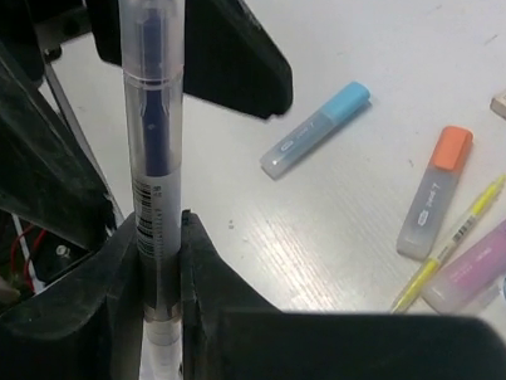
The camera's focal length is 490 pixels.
1. Looking at the picture, what's the actual width of the orange marker at column 438, row 184? Reply in plain English.
Probably around 1.0 inches.
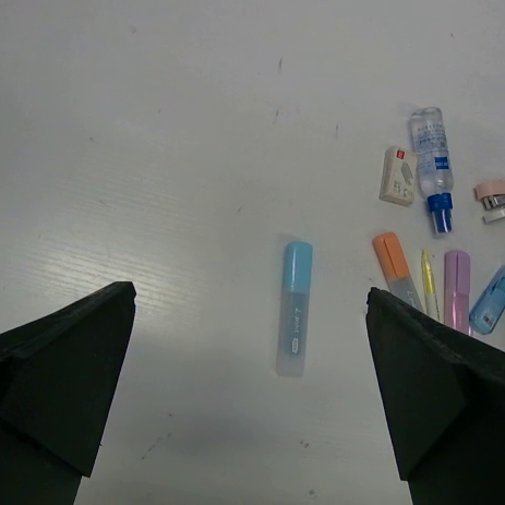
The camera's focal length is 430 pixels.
2. Looking at the picture, what's the actual width of the blue marker at column 300, row 251? Reply in plain English.
Probably around 0.9 inches.
